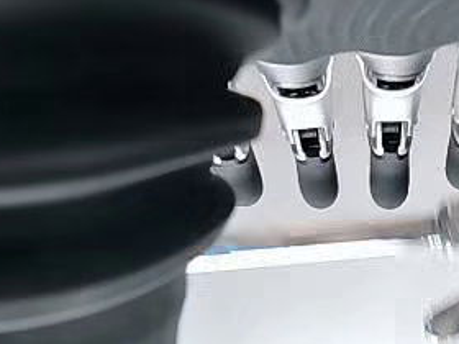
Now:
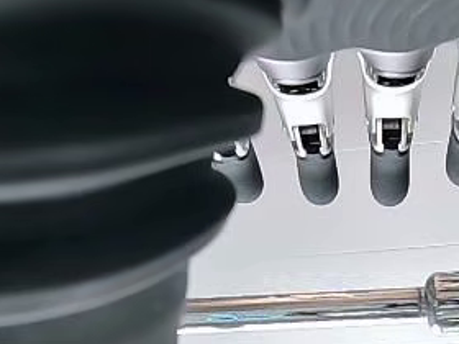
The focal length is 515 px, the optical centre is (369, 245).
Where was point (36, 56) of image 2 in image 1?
on the gripper
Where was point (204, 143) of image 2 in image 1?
on the gripper
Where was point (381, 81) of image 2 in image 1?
on the gripper
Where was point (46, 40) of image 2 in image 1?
on the gripper
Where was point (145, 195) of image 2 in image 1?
on the gripper
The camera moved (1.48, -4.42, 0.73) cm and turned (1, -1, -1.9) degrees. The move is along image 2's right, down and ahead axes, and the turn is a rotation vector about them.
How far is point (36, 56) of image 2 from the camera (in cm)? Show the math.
In image 1: it moves with the camera, so can't triangulate
Depth ≈ 5.0 cm
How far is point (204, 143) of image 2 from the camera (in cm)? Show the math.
In image 1: it moves with the camera, so can't triangulate
Depth ≈ 6.3 cm
